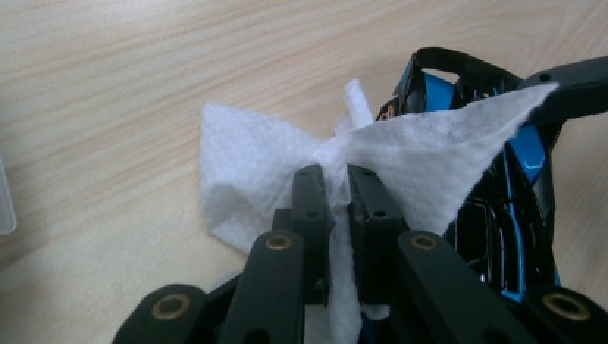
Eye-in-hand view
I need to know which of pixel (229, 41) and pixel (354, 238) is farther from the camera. pixel (229, 41)
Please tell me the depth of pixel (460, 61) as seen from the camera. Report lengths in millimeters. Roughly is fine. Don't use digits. one hundred nineteen millimetres
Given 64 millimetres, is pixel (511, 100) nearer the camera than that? no
